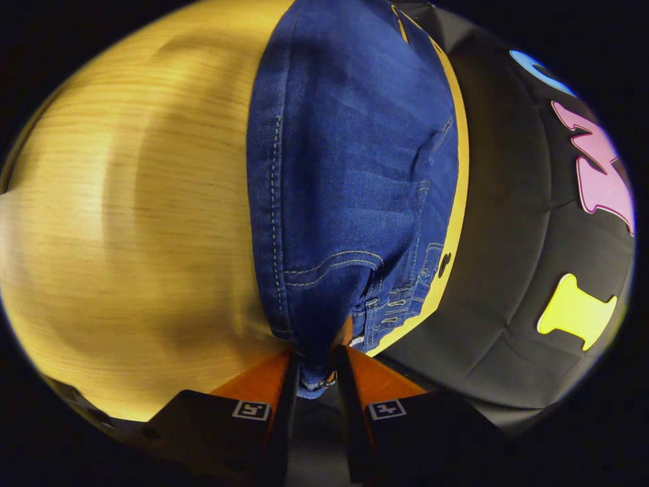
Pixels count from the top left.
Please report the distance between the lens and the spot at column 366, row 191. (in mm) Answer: 127 millimeters.
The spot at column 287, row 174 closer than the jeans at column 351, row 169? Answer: Yep.
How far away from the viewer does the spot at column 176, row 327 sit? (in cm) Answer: 8.0 centimeters.
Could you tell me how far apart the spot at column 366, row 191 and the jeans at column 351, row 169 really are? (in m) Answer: 0.021 meters.
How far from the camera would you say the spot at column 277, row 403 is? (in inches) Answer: 2.5 inches.
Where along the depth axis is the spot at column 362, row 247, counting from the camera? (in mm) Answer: 138 millimeters.
